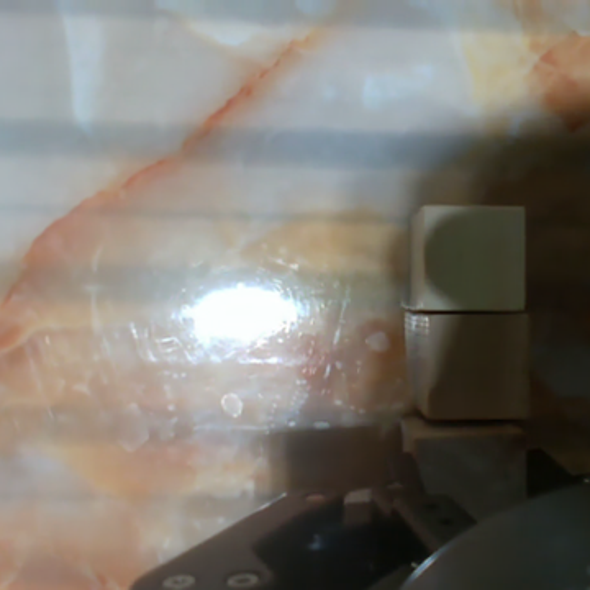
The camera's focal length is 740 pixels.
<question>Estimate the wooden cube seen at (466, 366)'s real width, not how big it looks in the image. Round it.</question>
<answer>about 0.04 m</answer>
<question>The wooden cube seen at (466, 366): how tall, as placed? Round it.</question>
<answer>about 0.03 m</answer>
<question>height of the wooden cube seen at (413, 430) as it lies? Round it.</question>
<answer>about 0.04 m</answer>
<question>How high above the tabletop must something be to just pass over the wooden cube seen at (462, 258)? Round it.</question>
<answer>about 0.03 m</answer>
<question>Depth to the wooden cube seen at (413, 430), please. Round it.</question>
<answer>about 0.21 m</answer>
